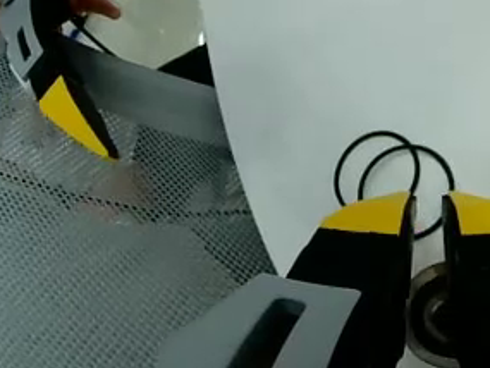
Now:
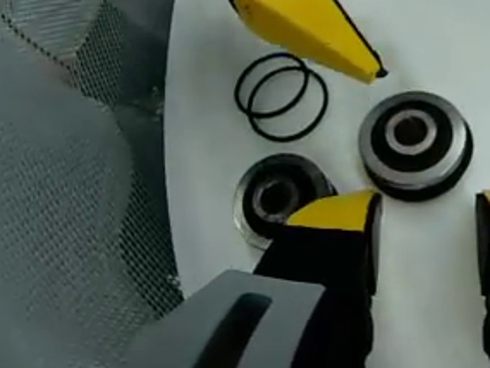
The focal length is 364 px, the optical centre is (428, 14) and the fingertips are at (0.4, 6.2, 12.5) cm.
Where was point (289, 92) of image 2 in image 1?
[406, 176]
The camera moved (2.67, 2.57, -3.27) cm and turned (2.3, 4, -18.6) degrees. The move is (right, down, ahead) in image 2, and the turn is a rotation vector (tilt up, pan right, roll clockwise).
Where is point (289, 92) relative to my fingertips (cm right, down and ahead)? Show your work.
Same point in image 1: (406, 176)
Lens distortion: significant, but it mostly cancels in the depth
Without the rotation = (406, 176) rotated by (-2.3, -4, 18.6) degrees = (325, 175)
Shift in y = 175 - 92 = 83 px
Pixels from centre = 175 - 14 = 161 px
Depth = (focal length * move down - pixels from centre * move ahead) / shift = (364 * 2.57 - 161 * (-3.27)) / 83 = (935.48 - (-526.47)) / 83 = 1461.95 / 83 = 17.6 cm
Right of the camera ~ -7.2 cm
Down from the camera ~ 4.0 cm
Offset = (right, down, depth) - fingertips = (-7.2, 4.0, 17.6) - (0.4, 6.2, 12.5) = (-7.6, -2.2, 5.1) cm
Between the fingers? no
